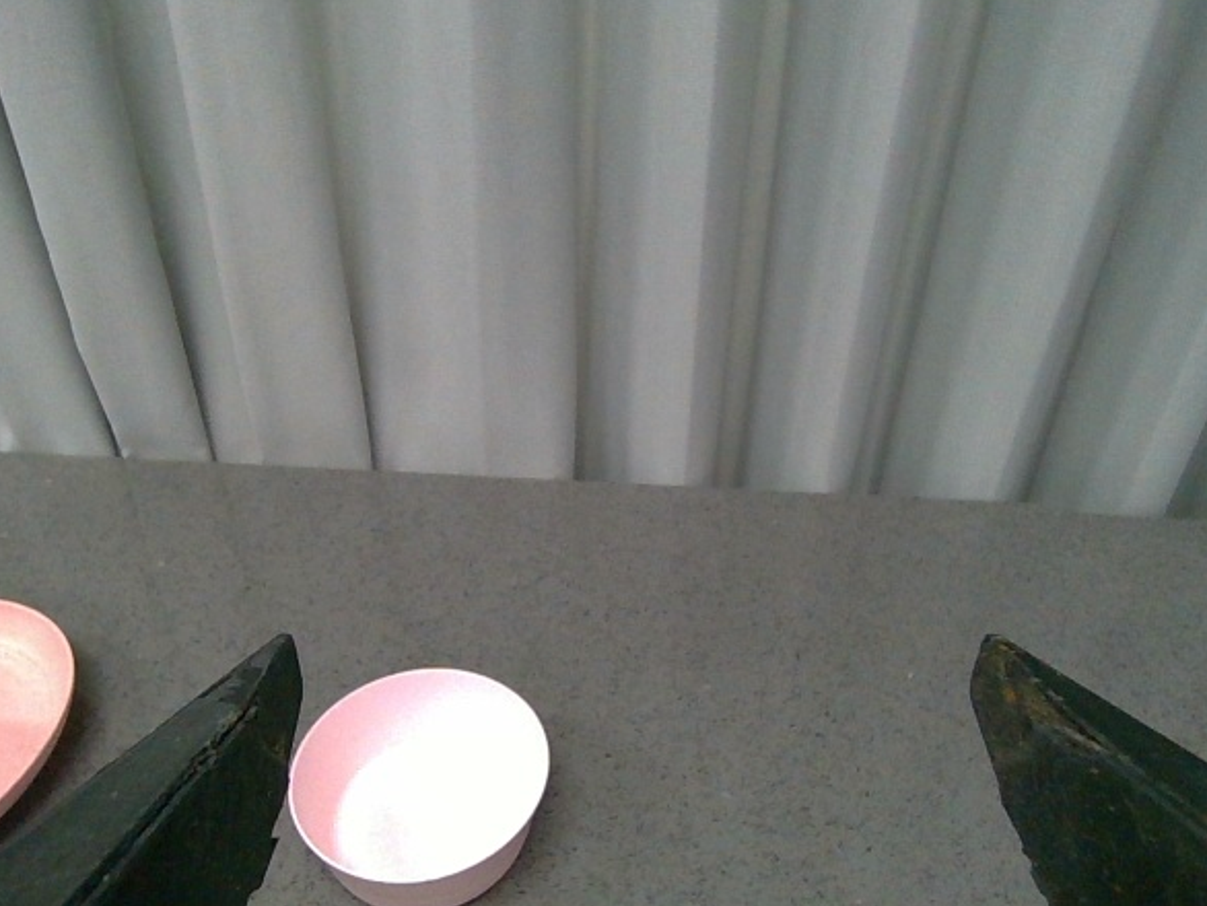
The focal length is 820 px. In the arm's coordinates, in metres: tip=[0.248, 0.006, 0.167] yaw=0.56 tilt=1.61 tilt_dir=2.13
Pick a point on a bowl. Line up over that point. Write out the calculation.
Bowl: at (419, 789)
Spot straight below the gripper: below the image
Gap right in the image ≈ -0.085 m
Gap up in the image ≈ 0.223 m
Image right, in the arm's axes = (cos(yaw), sin(yaw)) = (cos(0.56), sin(0.56)) = (0.847, 0.531)
Image up, in the arm's axes = (-sin(yaw), cos(yaw)) = (-0.531, 0.847)
Move = gap right × image right + gap up × image up = -0.085 × (0.847, 0.531) + 0.223 × (-0.531, 0.847) = (-0.190, 0.144) m
Goal = tip + move = (0.248, 0.006) + (-0.190, 0.144) = (0.058, 0.150) m
Length of the move = √((-0.190)² + 0.144²) = 0.238 m
Lined up already (within 0.02 m)? 0.238 ≥ 0.02, so no
